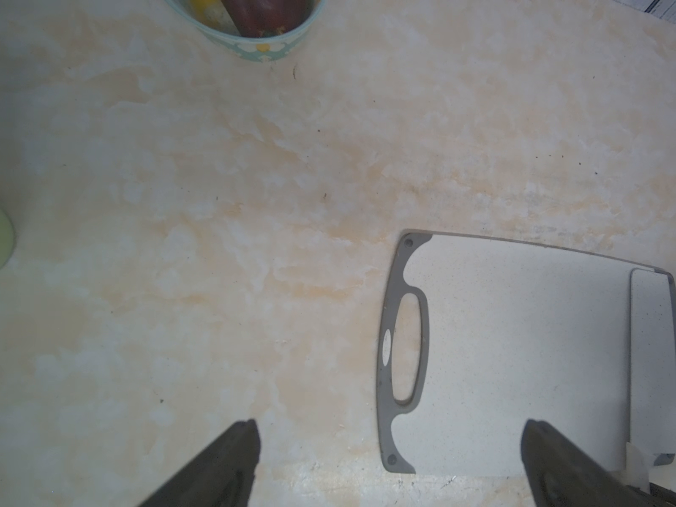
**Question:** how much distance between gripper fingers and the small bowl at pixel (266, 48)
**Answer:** Approx. 23.9 cm.

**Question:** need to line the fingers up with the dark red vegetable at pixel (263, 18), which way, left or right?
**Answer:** Left.

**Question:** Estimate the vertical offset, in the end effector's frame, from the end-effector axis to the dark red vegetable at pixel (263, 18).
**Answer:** Up 14.1 cm.

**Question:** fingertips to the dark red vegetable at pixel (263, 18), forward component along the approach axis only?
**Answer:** Approx. 18.5 cm.

